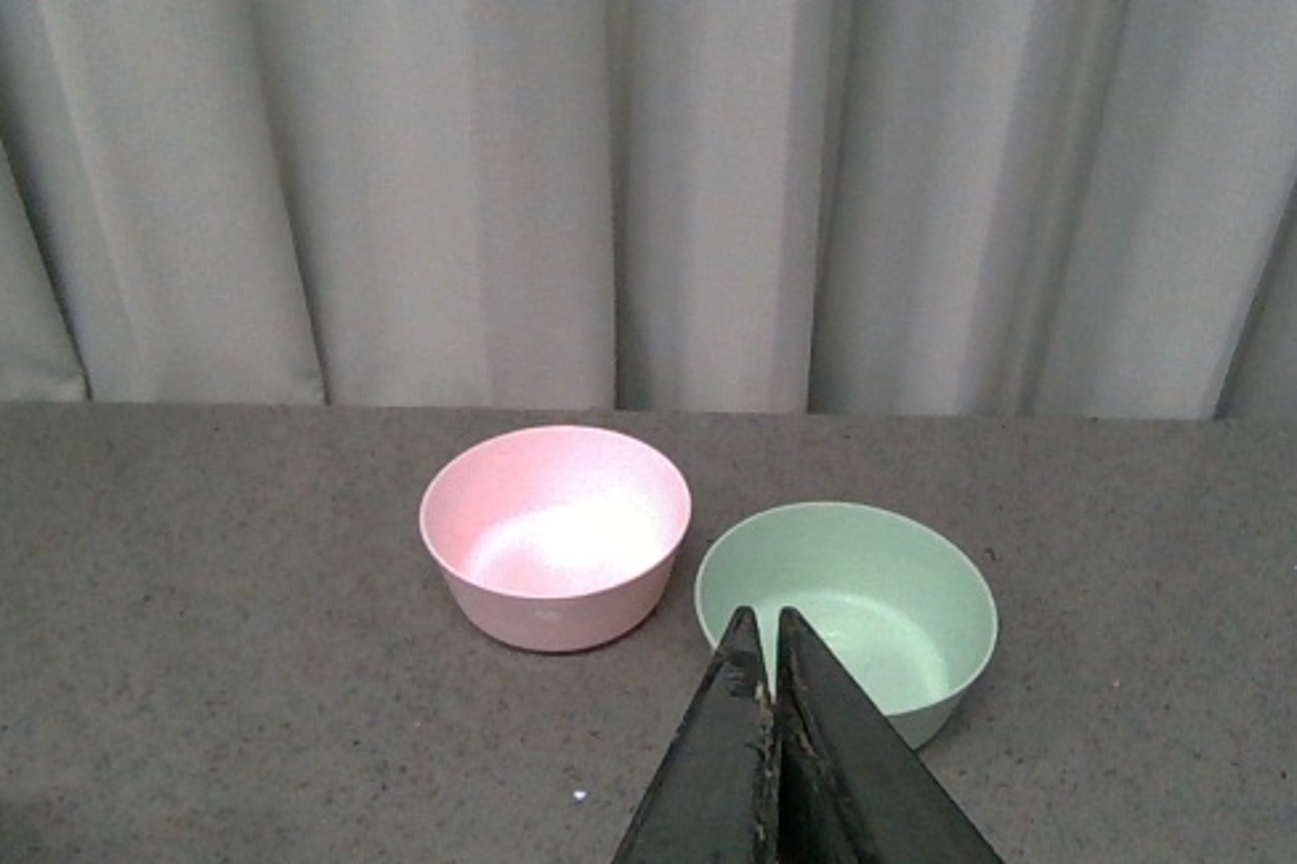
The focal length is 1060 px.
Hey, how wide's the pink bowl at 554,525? My estimate is 11 cm.
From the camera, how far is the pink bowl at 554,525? Estimated at 52 cm.
